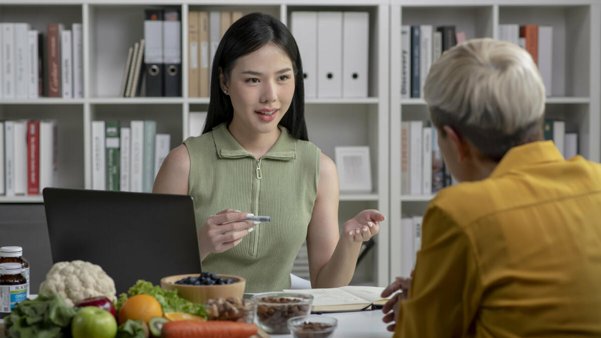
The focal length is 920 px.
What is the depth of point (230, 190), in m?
2.333
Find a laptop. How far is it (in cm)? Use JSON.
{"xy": [123, 233], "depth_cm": 175.3}
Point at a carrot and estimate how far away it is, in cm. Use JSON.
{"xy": [208, 329], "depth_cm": 152.4}
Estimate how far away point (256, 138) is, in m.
2.388
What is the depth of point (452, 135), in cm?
150.9
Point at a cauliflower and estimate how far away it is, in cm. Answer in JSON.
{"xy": [78, 282], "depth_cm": 160.1}
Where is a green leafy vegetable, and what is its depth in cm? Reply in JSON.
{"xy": [162, 298], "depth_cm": 159.3}
